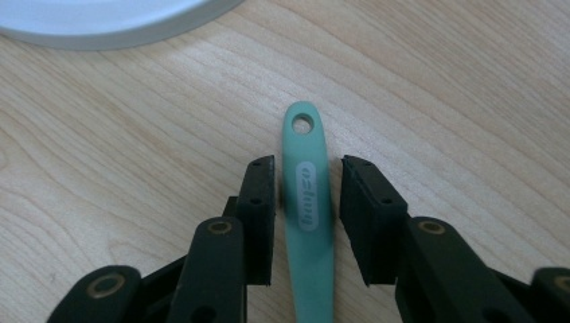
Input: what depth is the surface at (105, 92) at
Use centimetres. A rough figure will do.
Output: About 12 centimetres
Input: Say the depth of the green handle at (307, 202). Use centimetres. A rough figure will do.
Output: About 11 centimetres
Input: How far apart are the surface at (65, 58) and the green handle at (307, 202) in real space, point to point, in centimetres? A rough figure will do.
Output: About 11 centimetres
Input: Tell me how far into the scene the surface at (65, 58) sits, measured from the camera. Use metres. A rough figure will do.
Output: About 0.12 metres
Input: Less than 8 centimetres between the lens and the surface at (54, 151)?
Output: Nope
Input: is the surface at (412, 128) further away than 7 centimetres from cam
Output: Yep
